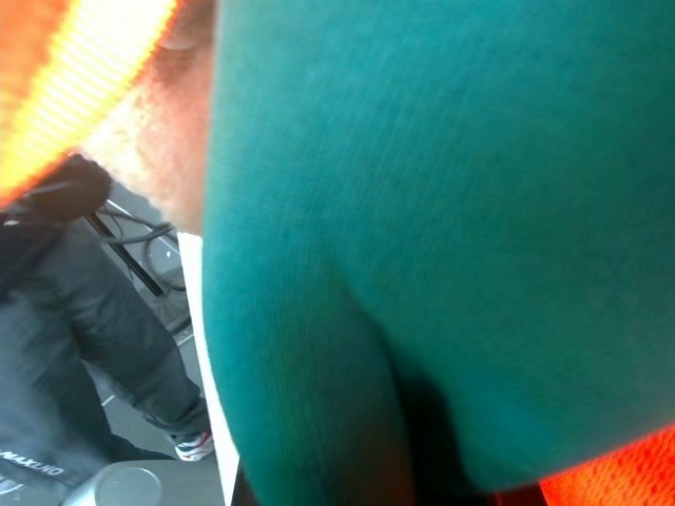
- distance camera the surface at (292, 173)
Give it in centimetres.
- 5.6 cm
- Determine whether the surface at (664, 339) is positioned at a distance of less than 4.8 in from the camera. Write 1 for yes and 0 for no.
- 1
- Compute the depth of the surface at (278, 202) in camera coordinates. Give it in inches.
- 2.2 in
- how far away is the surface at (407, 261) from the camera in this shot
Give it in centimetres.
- 5.6 cm
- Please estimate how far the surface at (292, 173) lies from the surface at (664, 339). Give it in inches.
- 2.0 in
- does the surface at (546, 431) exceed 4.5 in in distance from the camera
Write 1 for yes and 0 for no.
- 0
